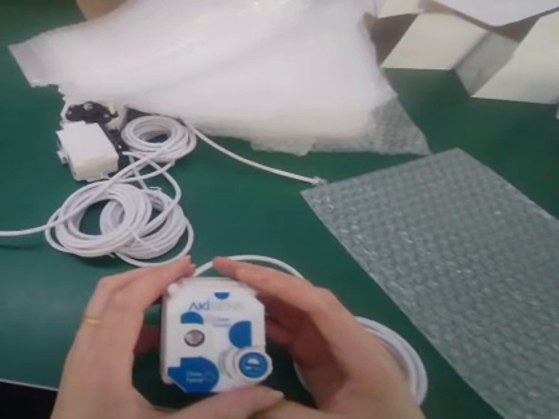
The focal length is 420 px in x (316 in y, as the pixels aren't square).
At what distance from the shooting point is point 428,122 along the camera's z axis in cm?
68.9

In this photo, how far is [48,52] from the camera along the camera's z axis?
1.255 feet

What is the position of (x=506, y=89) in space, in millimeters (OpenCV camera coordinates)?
(269, -199, 577)

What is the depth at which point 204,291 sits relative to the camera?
244 millimetres

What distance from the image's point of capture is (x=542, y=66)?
1.772 feet

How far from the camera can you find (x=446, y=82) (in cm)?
63.9

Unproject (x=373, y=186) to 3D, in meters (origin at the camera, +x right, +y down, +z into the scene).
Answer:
(0.088, -0.034, 0.459)

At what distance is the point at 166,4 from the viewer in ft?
1.355

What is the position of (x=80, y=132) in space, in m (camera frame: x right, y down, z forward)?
(-0.185, -0.092, 0.364)

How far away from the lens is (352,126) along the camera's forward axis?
45.8cm

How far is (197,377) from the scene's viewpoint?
0.780 ft

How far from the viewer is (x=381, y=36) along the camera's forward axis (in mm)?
555
